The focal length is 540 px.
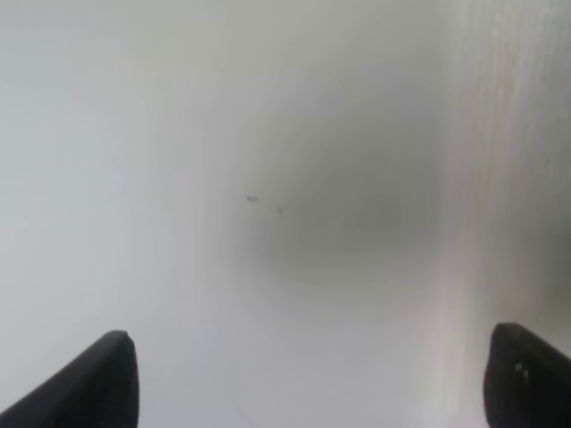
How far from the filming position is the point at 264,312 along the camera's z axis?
155mm

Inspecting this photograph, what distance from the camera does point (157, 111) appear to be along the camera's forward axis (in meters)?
0.143

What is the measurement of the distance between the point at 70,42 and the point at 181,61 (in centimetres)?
2.9

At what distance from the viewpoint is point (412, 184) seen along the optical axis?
0.143 m

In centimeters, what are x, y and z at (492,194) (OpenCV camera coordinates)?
(5.4, -0.4, 14.2)

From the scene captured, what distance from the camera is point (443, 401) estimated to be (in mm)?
158

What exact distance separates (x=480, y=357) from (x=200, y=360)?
8.0cm

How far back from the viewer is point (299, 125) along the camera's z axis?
0.142m

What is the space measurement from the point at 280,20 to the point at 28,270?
100mm

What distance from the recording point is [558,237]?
143 millimetres

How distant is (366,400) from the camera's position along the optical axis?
0.160m

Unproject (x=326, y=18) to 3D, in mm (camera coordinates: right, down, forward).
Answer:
(10, -48, 134)

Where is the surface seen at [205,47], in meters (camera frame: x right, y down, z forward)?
(-0.020, -0.042, 0.139)

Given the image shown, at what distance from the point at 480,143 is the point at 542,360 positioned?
0.064 m

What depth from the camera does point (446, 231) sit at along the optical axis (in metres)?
0.145

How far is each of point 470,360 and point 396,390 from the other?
2.3 cm

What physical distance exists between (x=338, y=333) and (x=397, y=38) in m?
0.081

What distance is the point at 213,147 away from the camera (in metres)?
0.145
